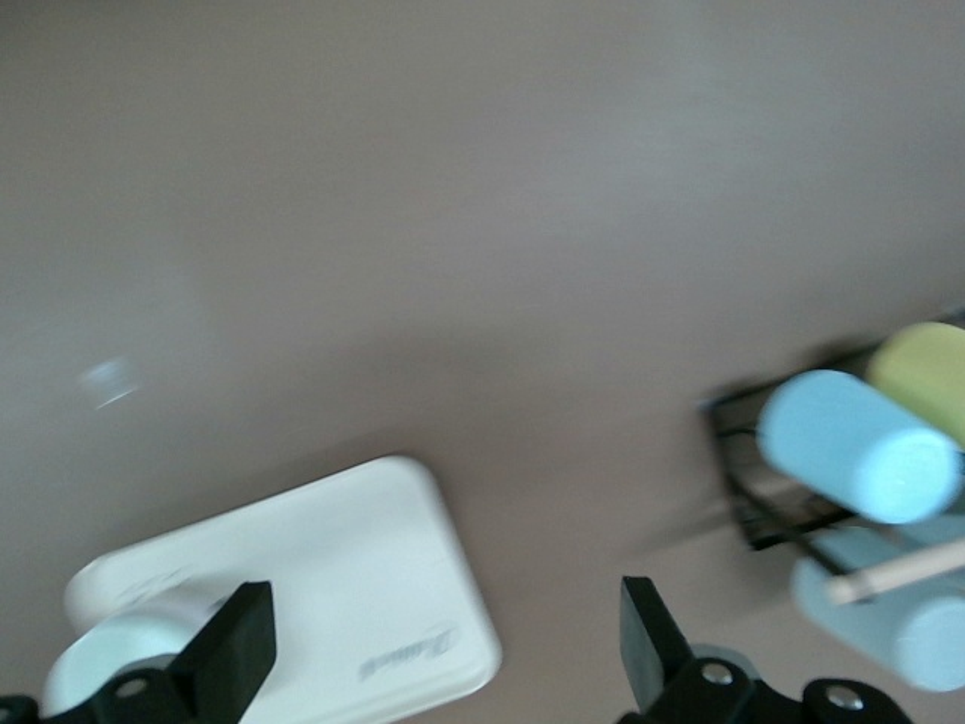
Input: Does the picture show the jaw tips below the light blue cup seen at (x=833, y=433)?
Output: yes
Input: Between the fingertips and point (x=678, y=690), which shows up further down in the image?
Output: point (x=678, y=690)
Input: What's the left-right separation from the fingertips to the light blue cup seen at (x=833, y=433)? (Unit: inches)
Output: 8.4 right
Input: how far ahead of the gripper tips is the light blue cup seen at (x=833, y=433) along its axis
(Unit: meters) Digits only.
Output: 0.178
